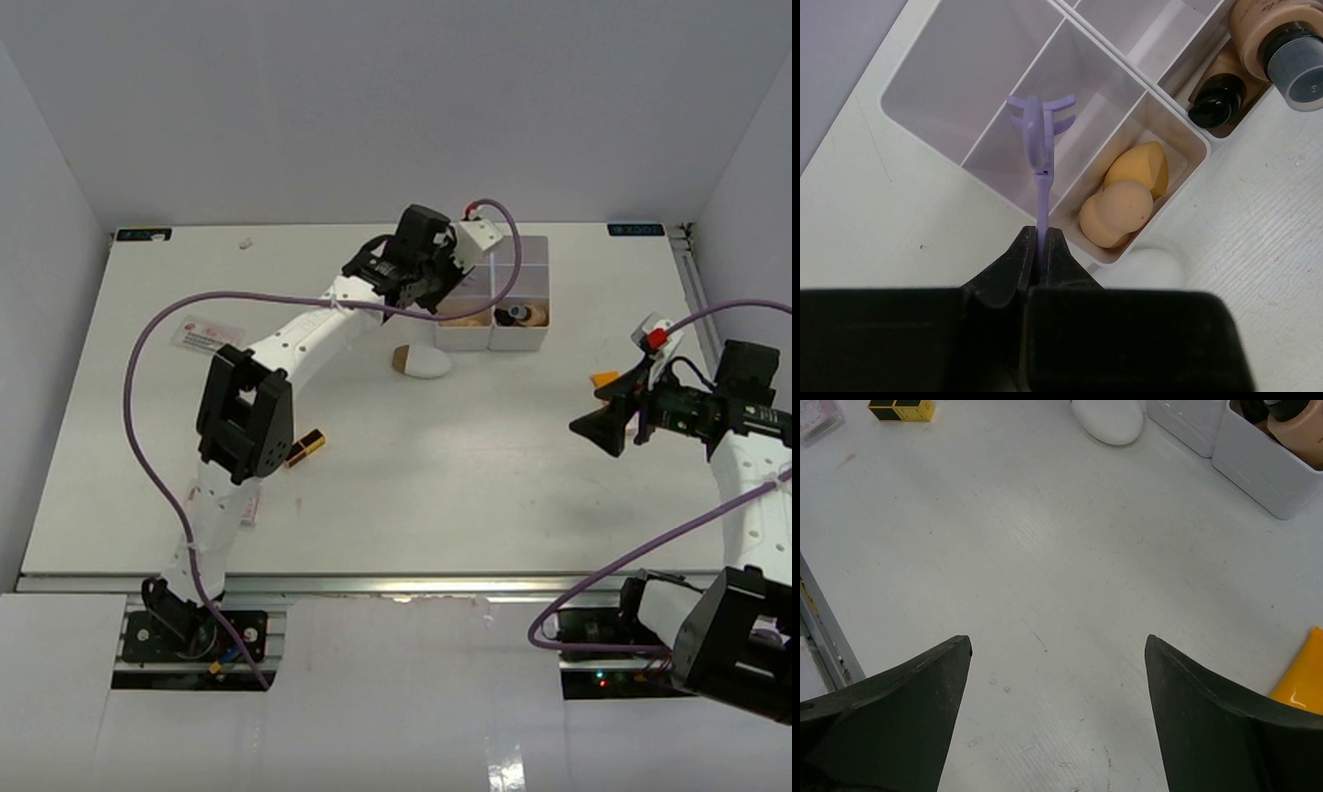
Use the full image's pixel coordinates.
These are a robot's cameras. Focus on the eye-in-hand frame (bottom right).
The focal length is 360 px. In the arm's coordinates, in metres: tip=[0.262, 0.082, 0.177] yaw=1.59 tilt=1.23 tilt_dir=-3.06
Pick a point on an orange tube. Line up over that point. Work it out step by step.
Orange tube: at (1316, 669)
Spot straight below the gripper: (1096, 689)
Error right in the image: about 0.165 m
Error up in the image: about 0.010 m
Image right, in the arm's axes = (cos(yaw), sin(yaw)) = (cos(1.59), sin(1.59)) = (-0.019, 1.000)
Image up, in the arm's axes = (-sin(yaw), cos(yaw)) = (-1.000, -0.019)
Move = error right * image right + error up * image up = 0.165 * (-0.019, 1.000) + 0.010 * (-1.000, -0.019) = (-0.013, 0.165) m
Target = tip + move = (0.262, 0.082) + (-0.013, 0.165) = (0.249, 0.247) m
Distance to move = sqrt((-0.013)^2 + 0.165^2) = 0.166 m
Lined up to begin with (within 0.02 m)? 0.166 >= 0.02, so no
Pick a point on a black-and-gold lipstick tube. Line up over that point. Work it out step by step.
Black-and-gold lipstick tube: at (900, 407)
Spot straight below the gripper: (1096, 689)
Error right in the image: about -0.223 m
Error up in the image: about 0.323 m
Image right, in the arm's axes = (cos(yaw), sin(yaw)) = (cos(1.59), sin(1.59)) = (-0.019, 1.000)
Image up, in the arm's axes = (-sin(yaw), cos(yaw)) = (-1.000, -0.019)
Move = error right * image right + error up * image up = -0.223 * (-0.019, 1.000) + 0.323 * (-1.000, -0.019) = (-0.319, -0.229) m
Target = tip + move = (0.262, 0.082) + (-0.319, -0.229) = (-0.057, -0.147) m
Distance to move = sqrt((-0.319)^2 + (-0.229)^2) = 0.393 m
Lined up to begin with (within 0.02 m)? 0.393 >= 0.02, so no
